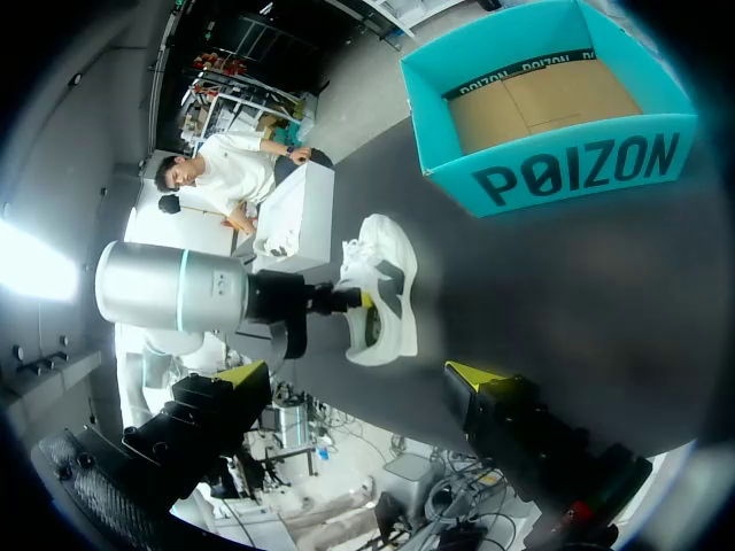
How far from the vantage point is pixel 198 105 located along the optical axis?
2.22 m

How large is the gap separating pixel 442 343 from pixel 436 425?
153mm

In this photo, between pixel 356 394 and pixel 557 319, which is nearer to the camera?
pixel 557 319

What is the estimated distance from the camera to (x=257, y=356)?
40.43 inches

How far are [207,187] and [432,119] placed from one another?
4.774 feet

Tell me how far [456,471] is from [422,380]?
0.94 metres

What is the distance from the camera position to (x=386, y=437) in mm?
1337

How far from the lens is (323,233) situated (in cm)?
62.9

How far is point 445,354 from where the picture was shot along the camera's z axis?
1.225 ft

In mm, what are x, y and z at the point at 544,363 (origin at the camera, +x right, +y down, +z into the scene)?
(257, 118, 249)

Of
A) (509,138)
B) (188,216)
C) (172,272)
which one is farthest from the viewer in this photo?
(188,216)

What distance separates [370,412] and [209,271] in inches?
17.13

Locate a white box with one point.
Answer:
[301,212]

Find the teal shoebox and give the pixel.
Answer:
(551,172)

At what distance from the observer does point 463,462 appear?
0.82 metres

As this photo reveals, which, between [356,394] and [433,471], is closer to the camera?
[356,394]

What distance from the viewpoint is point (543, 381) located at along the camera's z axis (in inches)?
9.58

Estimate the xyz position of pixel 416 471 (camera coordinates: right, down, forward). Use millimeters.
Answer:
(272, 929, 871)

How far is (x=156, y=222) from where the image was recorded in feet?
11.45
